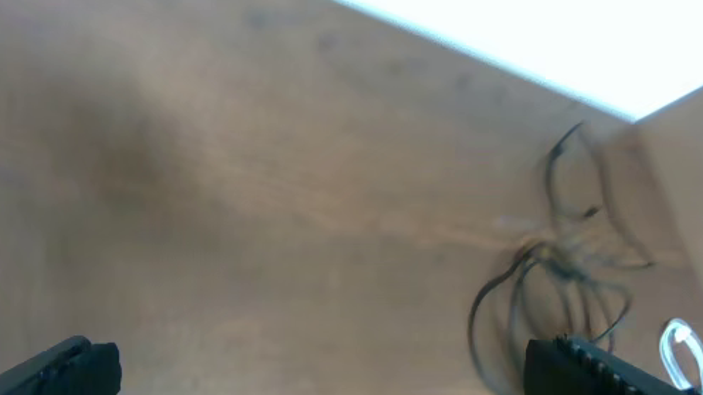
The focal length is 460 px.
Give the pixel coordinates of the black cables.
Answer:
(546, 262)

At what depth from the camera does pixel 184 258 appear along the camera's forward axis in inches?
15.28

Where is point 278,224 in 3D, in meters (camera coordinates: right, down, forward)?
(-0.073, 0.027, 0.452)

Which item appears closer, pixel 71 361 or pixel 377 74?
pixel 71 361

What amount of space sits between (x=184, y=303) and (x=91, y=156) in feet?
0.491

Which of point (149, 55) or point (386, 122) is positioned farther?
point (386, 122)

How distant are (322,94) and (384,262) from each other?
21.7 centimetres

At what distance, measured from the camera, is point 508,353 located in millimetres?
546

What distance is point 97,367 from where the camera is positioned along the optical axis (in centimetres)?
8.8

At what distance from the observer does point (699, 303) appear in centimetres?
85.4

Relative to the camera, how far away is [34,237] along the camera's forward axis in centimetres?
33.2

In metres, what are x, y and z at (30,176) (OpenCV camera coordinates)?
(-0.254, -0.017, 0.347)

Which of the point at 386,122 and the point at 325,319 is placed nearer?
the point at 325,319

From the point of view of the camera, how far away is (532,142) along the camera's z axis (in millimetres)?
780

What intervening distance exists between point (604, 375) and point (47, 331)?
1.160 feet

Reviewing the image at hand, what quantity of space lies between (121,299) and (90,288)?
0.024m

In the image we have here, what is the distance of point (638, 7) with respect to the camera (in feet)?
2.413

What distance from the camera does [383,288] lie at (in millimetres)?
489
